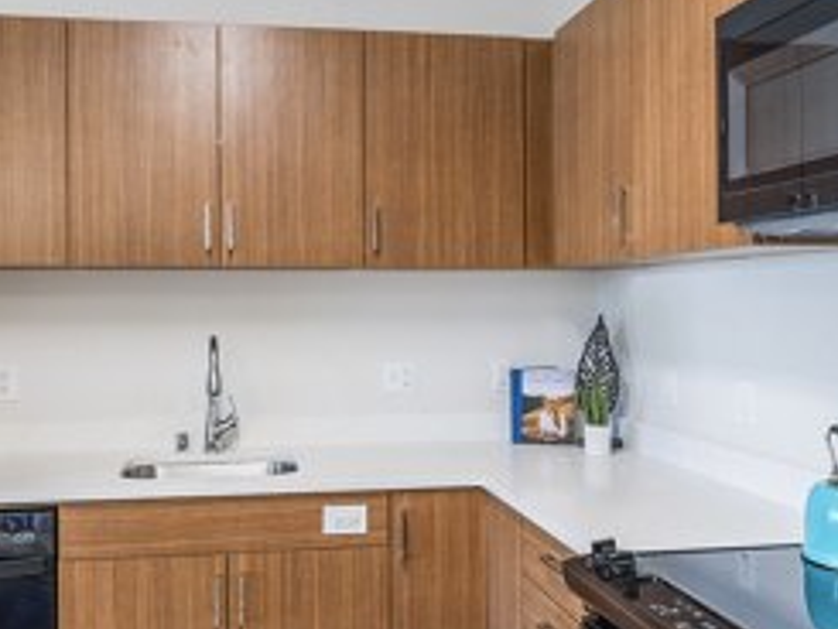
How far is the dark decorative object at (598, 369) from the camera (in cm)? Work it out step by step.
Edges: (598, 313), (598, 424)
Physical span ≈ 34.8 cm
Span in pixels = 424 - 313 = 111 px
Focal length ≈ 950 px
Distance = focal length × physical span / span in pixels = 950 × 34.8 / 111 = 297.8 cm
